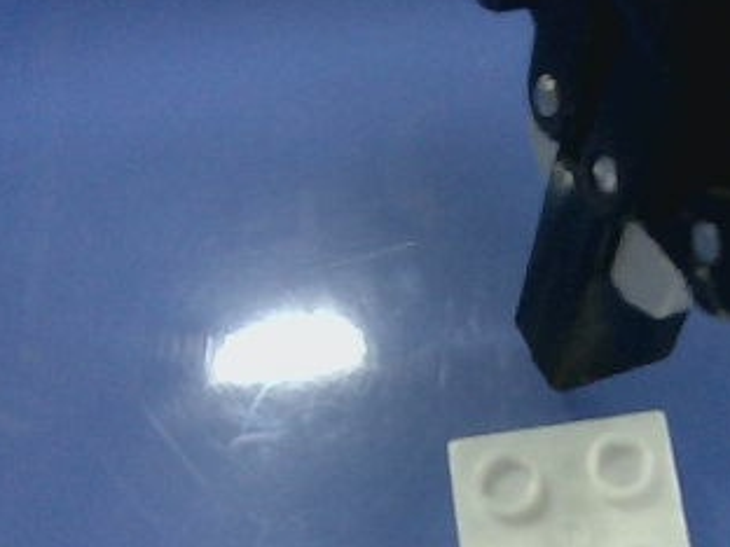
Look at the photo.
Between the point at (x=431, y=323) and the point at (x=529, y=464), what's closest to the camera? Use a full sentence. Of the point at (x=431, y=323) and the point at (x=529, y=464), the shallower in depth is the point at (x=529, y=464).
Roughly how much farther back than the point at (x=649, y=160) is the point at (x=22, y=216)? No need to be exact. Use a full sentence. The point at (x=22, y=216) is more remote from the camera than the point at (x=649, y=160) by 98 mm.
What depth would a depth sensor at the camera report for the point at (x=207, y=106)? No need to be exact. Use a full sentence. From the viewpoint of this photo, the point at (x=207, y=106) is 211 mm away.
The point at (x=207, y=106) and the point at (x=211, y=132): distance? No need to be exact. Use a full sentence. The real-world distance between the point at (x=207, y=106) and the point at (x=211, y=132) is approximately 6 mm.
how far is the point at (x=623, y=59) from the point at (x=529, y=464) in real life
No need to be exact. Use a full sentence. A string stretched from the point at (x=529, y=464) to the point at (x=623, y=59) would measure 65 mm.
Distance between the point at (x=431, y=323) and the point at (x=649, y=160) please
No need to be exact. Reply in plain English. Straight-line distance, the point at (x=431, y=323) to the point at (x=649, y=160): 79 mm.
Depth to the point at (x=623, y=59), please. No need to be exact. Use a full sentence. The point at (x=623, y=59) sits 111 mm from the camera.
